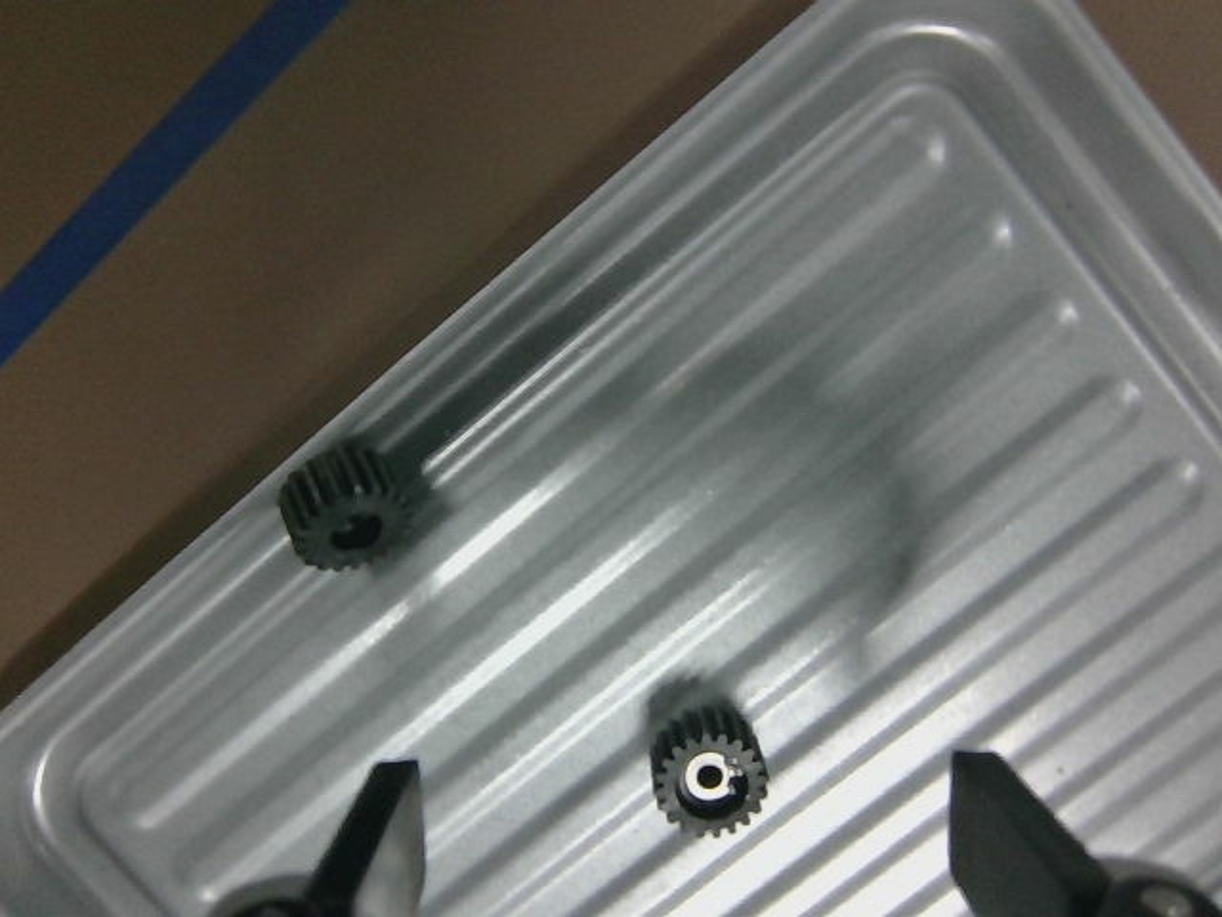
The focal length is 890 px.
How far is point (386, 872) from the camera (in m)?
0.124
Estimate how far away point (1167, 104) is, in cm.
16.2
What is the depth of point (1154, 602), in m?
0.169
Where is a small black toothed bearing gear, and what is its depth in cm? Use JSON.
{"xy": [711, 772], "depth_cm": 17.0}
